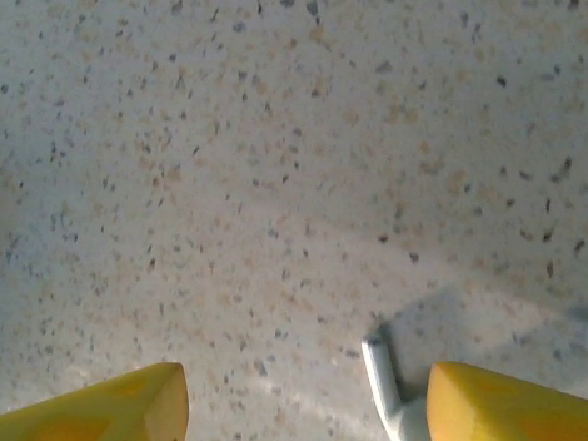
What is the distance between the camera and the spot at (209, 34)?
It's roughly 5.0 inches from the lens.
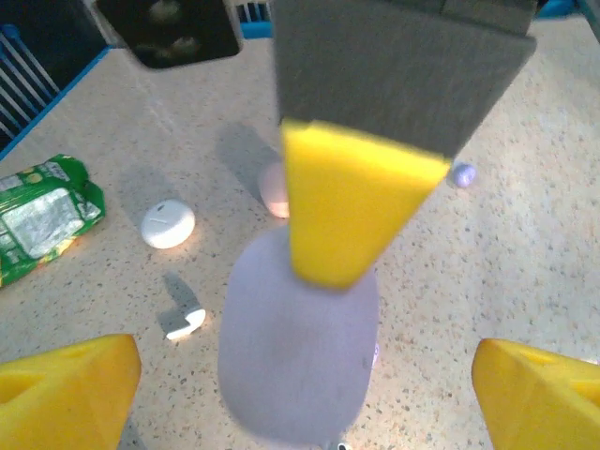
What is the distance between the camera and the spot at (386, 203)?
It's roughly 3.0 inches from the lens.
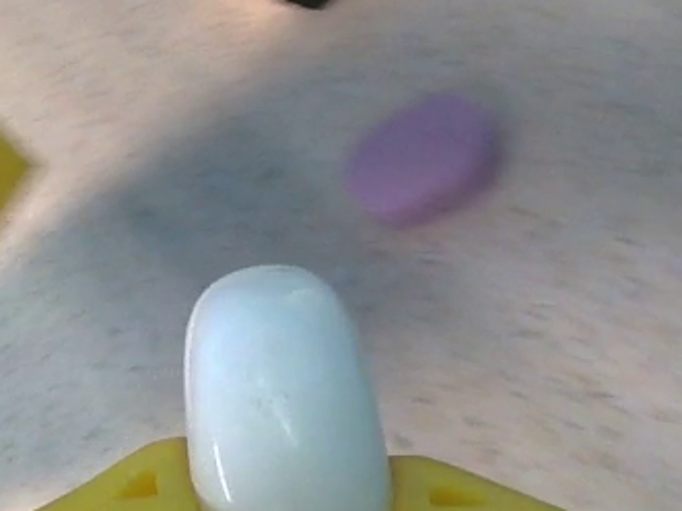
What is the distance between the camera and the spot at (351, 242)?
It's roughly 13.0 inches from the lens.
